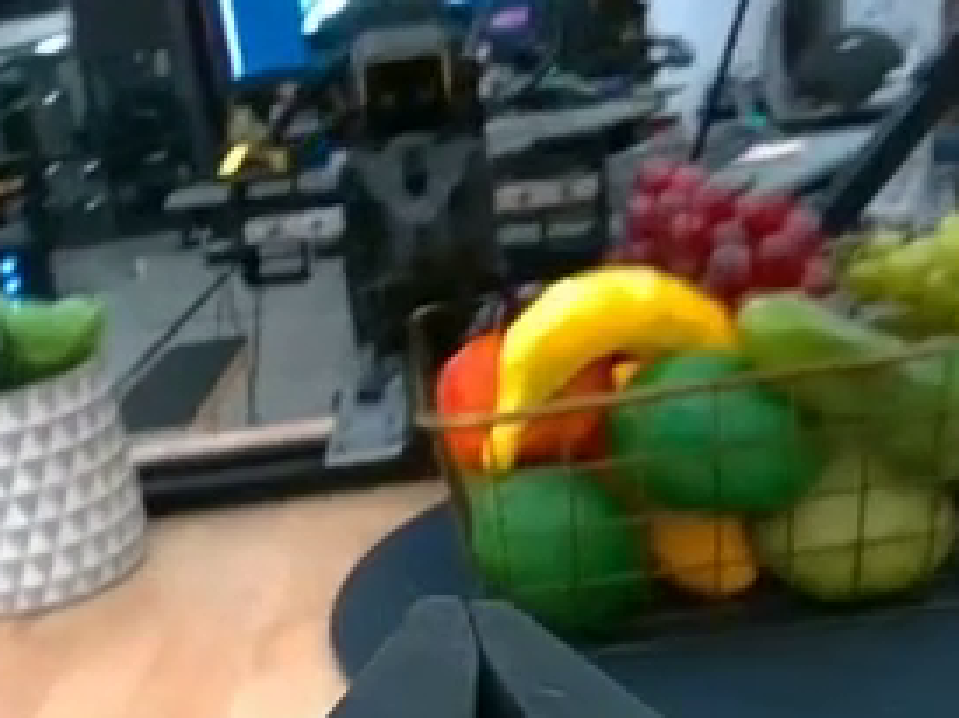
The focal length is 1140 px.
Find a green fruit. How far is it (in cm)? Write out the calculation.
Location: (715, 453)
Edges: (610, 432), (806, 432)
Span in pixels = 806 − 610 = 196 px
Actual span ≈ 7.3 cm
Distance from the camera = focal length × actual span ÷ span in pixels = 1140 × 7.3 ÷ 196 = 42.5 cm
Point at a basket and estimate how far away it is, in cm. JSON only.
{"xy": [932, 513], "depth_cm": 45.2}
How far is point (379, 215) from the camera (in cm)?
52.9
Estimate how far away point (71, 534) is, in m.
0.635
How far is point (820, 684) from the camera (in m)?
0.437
